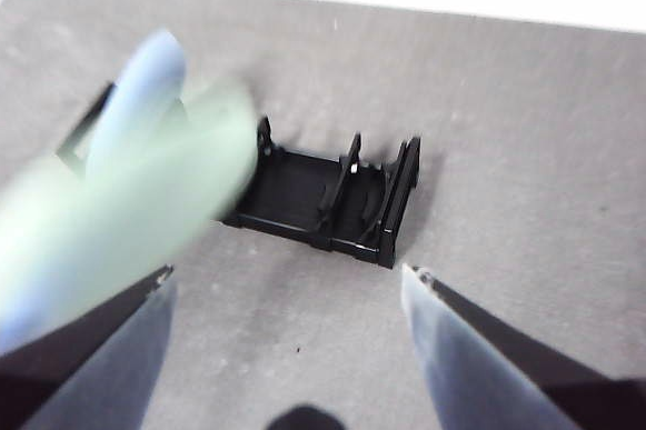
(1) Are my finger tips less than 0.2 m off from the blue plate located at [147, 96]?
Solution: nope
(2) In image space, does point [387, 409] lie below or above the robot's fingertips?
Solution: below
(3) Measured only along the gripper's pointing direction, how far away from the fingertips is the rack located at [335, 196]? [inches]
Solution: 14.3
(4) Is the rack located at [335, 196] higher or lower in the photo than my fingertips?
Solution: higher
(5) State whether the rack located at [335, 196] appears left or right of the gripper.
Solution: right
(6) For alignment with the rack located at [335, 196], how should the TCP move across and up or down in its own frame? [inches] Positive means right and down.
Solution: (1.5, 5.1)
